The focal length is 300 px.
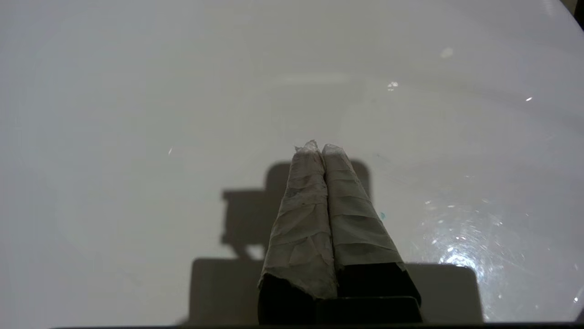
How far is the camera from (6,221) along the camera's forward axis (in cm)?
24.1

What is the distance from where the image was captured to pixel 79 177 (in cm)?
24.6

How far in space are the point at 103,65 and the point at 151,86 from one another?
0.048m

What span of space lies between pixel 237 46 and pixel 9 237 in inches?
9.74

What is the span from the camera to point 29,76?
0.257 metres

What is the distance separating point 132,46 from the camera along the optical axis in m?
0.271

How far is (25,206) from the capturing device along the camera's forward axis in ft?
0.798

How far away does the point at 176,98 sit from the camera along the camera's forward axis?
265mm

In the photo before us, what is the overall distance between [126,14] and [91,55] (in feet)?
0.164

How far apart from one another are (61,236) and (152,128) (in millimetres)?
115

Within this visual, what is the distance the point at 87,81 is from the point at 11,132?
0.075 m

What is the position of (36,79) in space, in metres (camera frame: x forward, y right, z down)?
(0.258, -0.225, -0.076)

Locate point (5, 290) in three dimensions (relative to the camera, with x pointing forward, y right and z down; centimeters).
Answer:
(23.5, -23.0, 9.9)

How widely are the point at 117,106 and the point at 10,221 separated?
0.415 feet

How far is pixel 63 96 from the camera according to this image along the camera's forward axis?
0.259 meters

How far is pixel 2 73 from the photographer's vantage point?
0.255 m

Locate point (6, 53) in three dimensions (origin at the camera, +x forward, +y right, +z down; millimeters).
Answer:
(257, -250, -99)

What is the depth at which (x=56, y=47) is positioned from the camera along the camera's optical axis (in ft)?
0.862
